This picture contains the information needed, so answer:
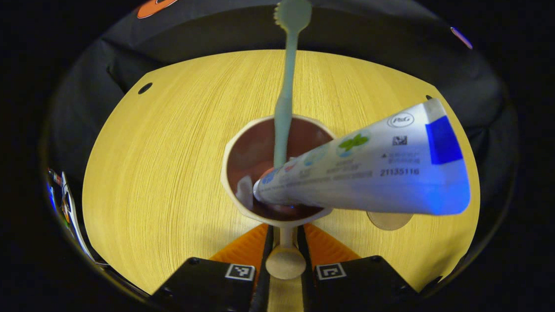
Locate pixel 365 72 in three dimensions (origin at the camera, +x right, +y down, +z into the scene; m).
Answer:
(0.254, -0.287, 0.354)

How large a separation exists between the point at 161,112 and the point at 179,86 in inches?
4.28

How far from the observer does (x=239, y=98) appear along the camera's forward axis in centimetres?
31.1

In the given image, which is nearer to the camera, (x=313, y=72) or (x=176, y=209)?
(x=176, y=209)

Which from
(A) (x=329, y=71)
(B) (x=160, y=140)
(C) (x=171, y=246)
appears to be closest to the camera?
(C) (x=171, y=246)

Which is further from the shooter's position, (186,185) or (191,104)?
(191,104)

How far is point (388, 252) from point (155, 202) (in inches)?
16.64

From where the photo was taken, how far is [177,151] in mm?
261

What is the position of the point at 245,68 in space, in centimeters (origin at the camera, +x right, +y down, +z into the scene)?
(-8.9, -27.1, 36.3)

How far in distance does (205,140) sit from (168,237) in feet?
0.70

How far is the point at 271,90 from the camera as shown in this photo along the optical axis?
31.8cm

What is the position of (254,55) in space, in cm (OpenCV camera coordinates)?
(-7.6, -35.4, 39.3)

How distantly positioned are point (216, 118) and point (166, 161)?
0.460ft

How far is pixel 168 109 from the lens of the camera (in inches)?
12.41

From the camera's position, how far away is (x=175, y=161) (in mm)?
252

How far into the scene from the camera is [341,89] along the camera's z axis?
314 mm

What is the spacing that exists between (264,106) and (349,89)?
0.20 metres

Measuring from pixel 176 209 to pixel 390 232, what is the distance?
14.13 inches

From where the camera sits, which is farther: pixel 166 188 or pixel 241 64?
pixel 241 64

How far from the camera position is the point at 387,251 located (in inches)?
6.52

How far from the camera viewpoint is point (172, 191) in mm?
228

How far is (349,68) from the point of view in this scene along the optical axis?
358 millimetres

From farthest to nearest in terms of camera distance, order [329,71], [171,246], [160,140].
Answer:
[329,71] → [160,140] → [171,246]
